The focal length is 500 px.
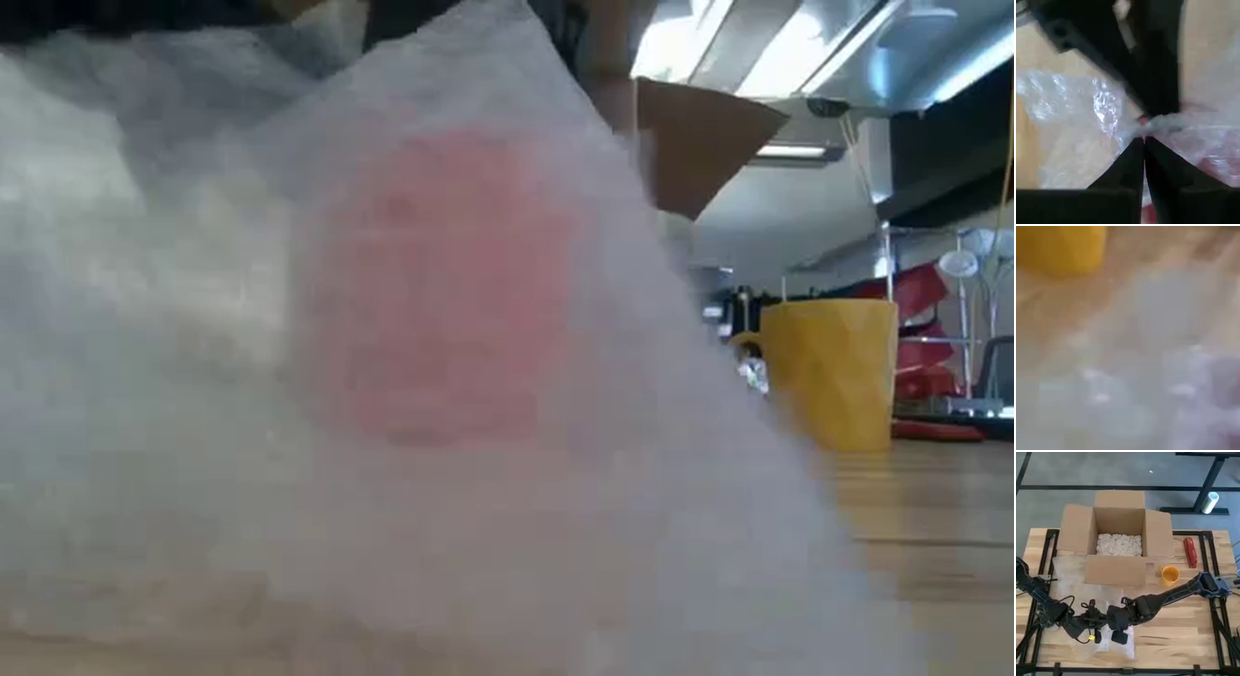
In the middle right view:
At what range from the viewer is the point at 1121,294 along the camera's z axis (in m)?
0.430

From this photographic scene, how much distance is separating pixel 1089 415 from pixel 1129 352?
0.071 metres

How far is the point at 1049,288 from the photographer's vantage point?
42.5cm

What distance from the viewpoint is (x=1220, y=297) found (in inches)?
17.38

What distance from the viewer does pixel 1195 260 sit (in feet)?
1.644

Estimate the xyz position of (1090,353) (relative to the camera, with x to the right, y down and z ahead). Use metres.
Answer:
(-0.023, 0.011, 0.356)

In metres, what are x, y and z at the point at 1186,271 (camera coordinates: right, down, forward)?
(0.056, -0.062, 0.479)

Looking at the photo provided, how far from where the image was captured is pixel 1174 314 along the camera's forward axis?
16.17 inches

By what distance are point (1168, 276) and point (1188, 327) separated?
0.084 metres

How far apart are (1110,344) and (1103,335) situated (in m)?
0.012

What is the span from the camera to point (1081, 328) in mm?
382

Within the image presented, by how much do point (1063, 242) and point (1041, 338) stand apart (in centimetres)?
9.3

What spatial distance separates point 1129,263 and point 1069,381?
18.0cm

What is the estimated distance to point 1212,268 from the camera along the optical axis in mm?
488

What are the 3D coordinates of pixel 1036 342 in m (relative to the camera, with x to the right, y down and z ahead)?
(-0.059, 0.004, 0.362)

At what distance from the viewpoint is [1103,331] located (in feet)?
1.247

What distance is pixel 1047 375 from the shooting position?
334mm
